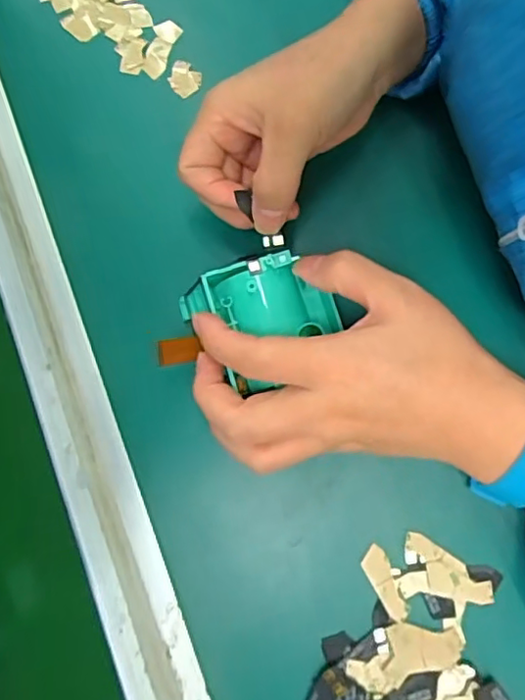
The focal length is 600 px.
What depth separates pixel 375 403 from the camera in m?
0.284

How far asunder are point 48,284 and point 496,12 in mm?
278

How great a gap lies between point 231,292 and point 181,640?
17.3 centimetres

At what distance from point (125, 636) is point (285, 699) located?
0.085 meters

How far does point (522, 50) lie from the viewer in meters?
0.236

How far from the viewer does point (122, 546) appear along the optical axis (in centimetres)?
34.5

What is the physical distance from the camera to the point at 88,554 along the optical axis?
342 mm

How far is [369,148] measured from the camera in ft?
1.172

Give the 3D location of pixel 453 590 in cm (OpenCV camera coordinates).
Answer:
(10.2, 11.9, 33.9)

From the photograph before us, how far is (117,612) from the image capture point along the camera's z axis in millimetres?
341

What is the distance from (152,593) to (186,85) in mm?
286

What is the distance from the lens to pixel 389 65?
0.997ft

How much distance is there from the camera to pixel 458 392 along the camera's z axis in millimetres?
283

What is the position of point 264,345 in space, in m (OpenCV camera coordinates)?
(0.002, -0.006, 0.289)

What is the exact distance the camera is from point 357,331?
0.942 feet

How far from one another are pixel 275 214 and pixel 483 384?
129 millimetres

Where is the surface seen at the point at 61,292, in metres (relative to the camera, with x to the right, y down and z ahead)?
(-0.114, -0.038, 0.356)

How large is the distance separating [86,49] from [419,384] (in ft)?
0.956
